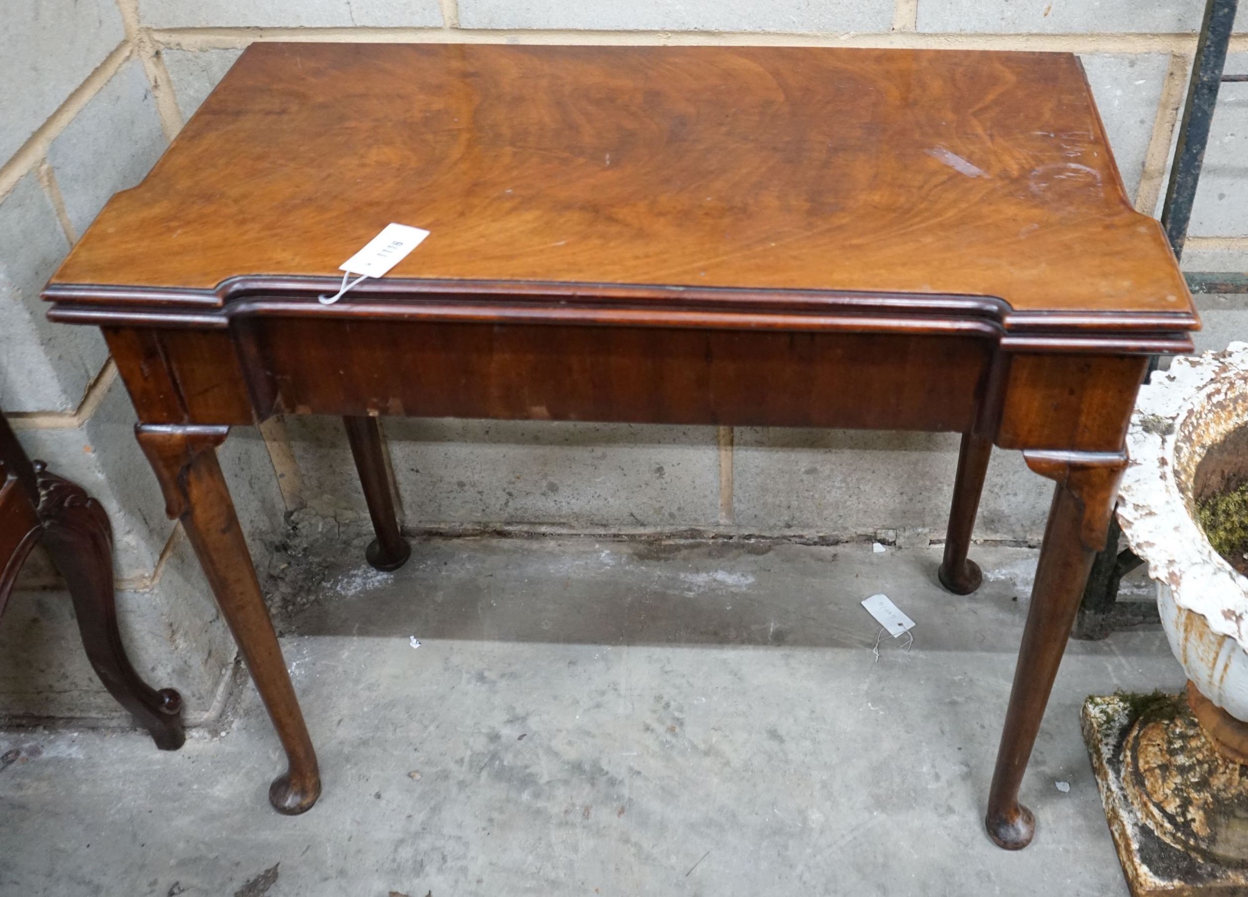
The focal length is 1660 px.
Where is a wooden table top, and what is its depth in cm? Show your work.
Position in the image: (650, 175)
Edge pixels: (126, 192), (1157, 227)
Span in the image = sqrt((1157 - 126)^2 + (227 - 192)^2) = 1032 px
True span: about 81.9 cm
Distance from the camera = focal length * true span / span in the image = 1660 * 81.9 / 1032 = 131.7 cm
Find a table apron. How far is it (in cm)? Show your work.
Position in the image: (628, 377)
Edge pixels: (118, 362), (1130, 392)
Span in the image = sqrt((1130 - 118)^2 + (392 - 362)^2) = 1012 px
True span: about 75.2 cm
Distance from the camera = focal length * true span / span in the image = 1660 * 75.2 / 1012 = 123.4 cm
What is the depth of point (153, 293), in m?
1.199
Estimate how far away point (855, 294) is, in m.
1.162
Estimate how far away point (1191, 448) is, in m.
1.418
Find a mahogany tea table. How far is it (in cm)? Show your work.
Position in the image: (639, 279)
Edge pixels: (62, 271), (1190, 297)
Span in the image = sqrt((1190 - 62)^2 + (297 - 271)^2) = 1128 px
True span: about 85.5 cm
Distance from the camera = focal length * true span / span in the image = 1660 * 85.5 / 1128 = 125.8 cm
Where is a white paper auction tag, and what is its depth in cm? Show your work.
Position in the image: (385, 251)
Edge pixels: (338, 269), (423, 230)
Span in the image = sqrt((423 - 338)^2 + (269 - 230)^2) = 94 px
True span: about 6.9 cm
Distance from the camera = focal length * true span / span in the image = 1660 * 6.9 / 94 = 121.9 cm
